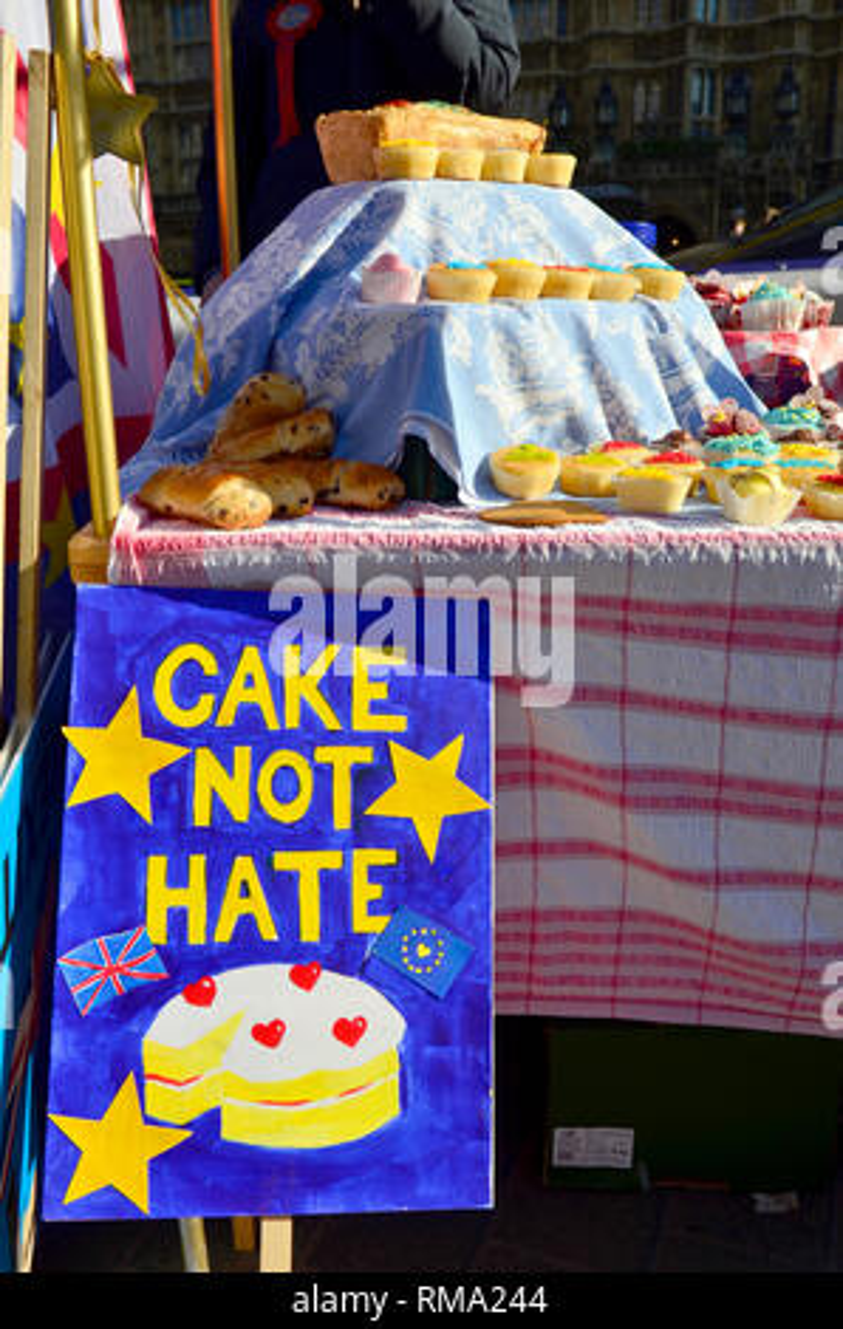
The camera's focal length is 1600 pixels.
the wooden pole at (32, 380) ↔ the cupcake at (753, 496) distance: 2.2 feet.
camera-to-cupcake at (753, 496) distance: 4.8 feet.
